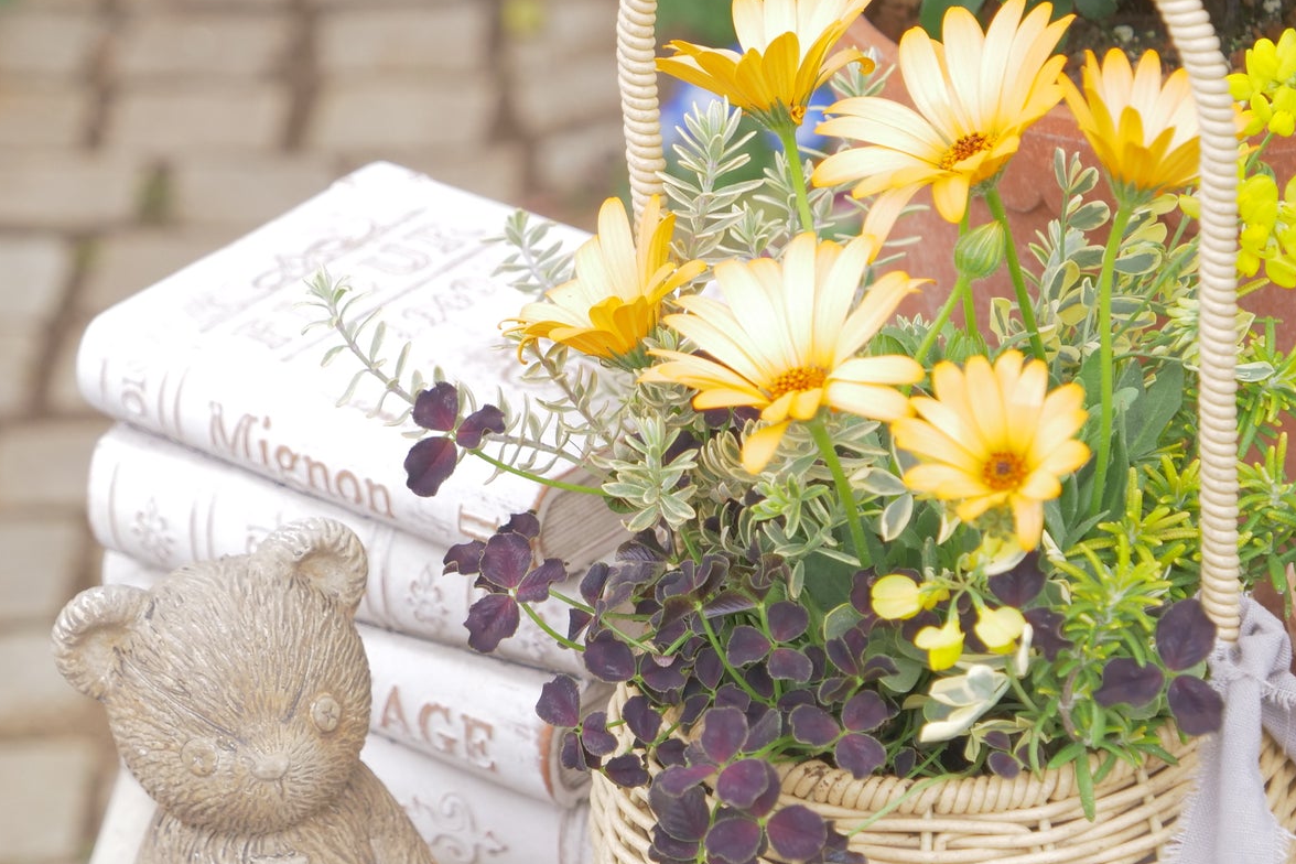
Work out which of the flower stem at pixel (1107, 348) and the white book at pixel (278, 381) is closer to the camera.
It's the flower stem.

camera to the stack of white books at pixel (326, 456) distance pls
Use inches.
The stack of white books at pixel (326, 456) sits about 29.7 in away.

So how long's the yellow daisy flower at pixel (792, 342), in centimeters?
Approximately 5.4 cm.

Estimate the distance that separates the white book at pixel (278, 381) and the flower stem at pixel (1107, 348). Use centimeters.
They're about 23.9 cm apart.

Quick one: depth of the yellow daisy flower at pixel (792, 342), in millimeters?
The yellow daisy flower at pixel (792, 342) sits about 594 mm away.

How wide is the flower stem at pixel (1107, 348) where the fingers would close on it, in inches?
That'd be about 0.1 in.

